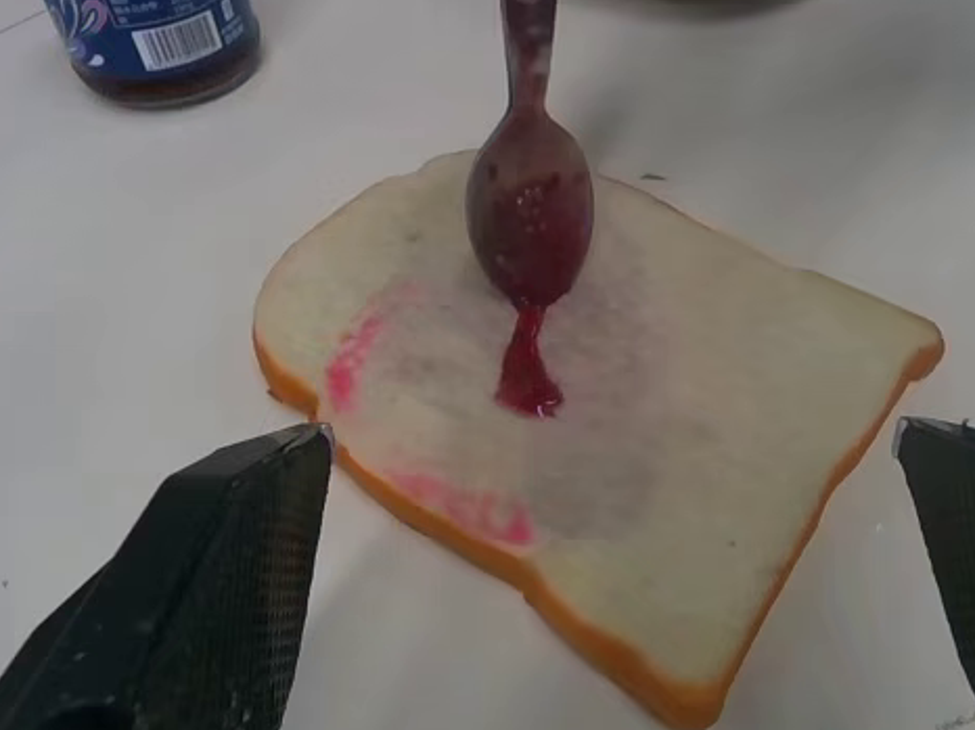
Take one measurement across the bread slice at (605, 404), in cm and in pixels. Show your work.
Actual size ≈ 12.7 cm
Edge pixels: (316, 226), (812, 531)
Apparent size = sqrt((812 - 316)^2 + (531 - 226)^2) = 582 px
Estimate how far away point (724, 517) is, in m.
0.152
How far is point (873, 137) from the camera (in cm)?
23.9
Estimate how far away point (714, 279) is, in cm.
18.8
